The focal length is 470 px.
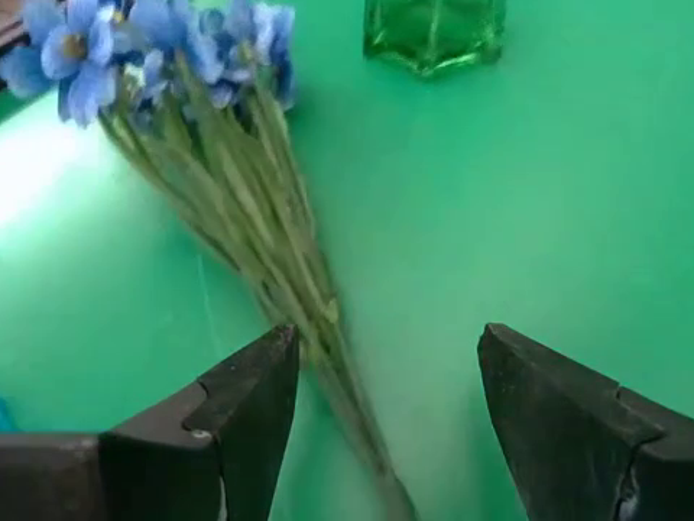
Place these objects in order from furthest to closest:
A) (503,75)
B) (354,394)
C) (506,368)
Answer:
(503,75) > (354,394) > (506,368)

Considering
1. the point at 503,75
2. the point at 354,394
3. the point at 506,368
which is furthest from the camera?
the point at 503,75

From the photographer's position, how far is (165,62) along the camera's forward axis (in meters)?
0.14

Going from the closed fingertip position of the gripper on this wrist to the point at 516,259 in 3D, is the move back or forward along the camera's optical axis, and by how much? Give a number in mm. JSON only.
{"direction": "forward", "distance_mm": 28}

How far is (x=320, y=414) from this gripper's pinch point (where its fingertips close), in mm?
24

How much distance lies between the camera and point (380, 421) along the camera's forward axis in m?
0.12

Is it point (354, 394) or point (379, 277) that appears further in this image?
point (379, 277)

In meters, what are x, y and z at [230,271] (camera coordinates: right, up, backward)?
(-0.036, -0.003, -0.143)

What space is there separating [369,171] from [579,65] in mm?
97

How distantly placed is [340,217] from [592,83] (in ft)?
0.37

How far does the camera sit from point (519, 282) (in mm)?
133

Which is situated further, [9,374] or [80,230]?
[80,230]

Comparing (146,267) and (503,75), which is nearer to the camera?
(146,267)

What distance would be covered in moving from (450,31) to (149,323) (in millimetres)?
153

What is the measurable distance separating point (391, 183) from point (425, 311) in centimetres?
4.9

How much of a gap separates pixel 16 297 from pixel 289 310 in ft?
0.30

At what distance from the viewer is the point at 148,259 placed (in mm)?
149

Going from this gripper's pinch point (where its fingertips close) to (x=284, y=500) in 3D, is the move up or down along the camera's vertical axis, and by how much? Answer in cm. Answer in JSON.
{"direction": "down", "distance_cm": 3.5}

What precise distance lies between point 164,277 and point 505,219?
0.353 ft

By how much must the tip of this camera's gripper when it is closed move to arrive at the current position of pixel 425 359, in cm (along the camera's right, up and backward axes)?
(1.3, -0.6, -1.3)

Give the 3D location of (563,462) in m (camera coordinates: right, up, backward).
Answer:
(0.031, -0.029, -0.067)

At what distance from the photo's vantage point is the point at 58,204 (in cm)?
16.6

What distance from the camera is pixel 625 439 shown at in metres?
0.06

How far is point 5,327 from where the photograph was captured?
139 millimetres

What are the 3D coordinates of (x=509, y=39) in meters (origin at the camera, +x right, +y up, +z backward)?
(0.068, 0.092, -0.197)

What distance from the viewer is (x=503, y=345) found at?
9.2cm

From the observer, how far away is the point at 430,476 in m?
0.11
